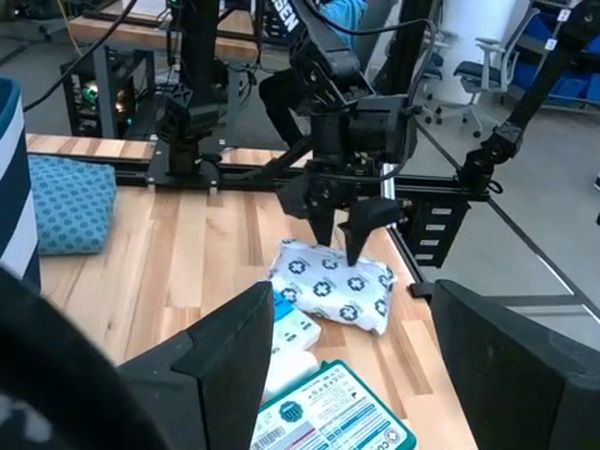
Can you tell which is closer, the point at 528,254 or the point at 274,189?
the point at 274,189

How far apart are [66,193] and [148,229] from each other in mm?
122

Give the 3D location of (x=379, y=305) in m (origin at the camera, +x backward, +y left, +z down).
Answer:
(-0.535, -0.106, 0.108)

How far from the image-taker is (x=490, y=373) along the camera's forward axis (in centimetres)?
7.6

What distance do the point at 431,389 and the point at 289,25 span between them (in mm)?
474

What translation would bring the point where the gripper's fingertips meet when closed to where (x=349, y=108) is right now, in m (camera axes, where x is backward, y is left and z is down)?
(-0.375, -0.044, -0.160)

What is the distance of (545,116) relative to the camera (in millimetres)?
5032

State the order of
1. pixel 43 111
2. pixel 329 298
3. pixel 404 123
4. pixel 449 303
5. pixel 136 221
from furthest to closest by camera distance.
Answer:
pixel 43 111 → pixel 136 221 → pixel 329 298 → pixel 404 123 → pixel 449 303

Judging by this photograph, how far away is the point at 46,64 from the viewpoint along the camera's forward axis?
3864 mm

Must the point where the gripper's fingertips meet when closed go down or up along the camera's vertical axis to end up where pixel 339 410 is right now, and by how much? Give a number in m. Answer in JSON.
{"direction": "down", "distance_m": 0.155}

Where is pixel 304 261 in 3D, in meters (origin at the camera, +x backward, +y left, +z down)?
(-0.565, -0.007, 0.052)

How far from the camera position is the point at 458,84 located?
4249mm

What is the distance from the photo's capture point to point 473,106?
14.402 ft

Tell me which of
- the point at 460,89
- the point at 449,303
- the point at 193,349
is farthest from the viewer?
the point at 460,89

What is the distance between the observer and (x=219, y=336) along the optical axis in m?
0.073

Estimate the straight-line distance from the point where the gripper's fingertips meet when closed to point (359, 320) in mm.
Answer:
429

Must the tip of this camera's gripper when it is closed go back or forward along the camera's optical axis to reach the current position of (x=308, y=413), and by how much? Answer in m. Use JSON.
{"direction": "forward", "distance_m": 0.262}

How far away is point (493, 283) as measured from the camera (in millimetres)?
2105

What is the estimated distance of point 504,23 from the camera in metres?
3.876

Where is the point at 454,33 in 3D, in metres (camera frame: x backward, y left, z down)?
(-3.978, -1.549, -1.923)

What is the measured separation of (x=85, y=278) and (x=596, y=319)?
2289mm

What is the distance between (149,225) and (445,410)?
50.2cm

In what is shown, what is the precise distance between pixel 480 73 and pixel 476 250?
256.6 cm

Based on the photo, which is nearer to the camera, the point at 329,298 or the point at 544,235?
the point at 329,298

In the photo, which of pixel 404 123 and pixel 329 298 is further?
pixel 329 298

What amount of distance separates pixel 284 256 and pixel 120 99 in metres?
2.547

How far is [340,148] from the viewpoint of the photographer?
0.512 meters
